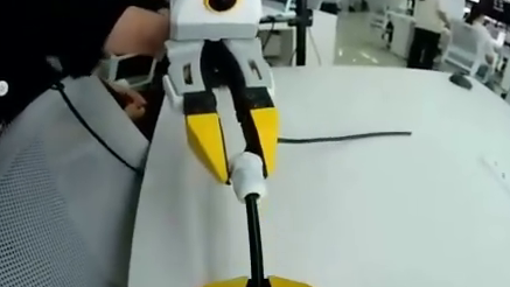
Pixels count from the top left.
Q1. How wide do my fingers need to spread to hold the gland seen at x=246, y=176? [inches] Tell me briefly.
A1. The gland seen at x=246, y=176 measures 0.8 inches across.

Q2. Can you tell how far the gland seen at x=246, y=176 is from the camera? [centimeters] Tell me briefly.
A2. From the lens, the gland seen at x=246, y=176 is about 14.6 centimeters away.

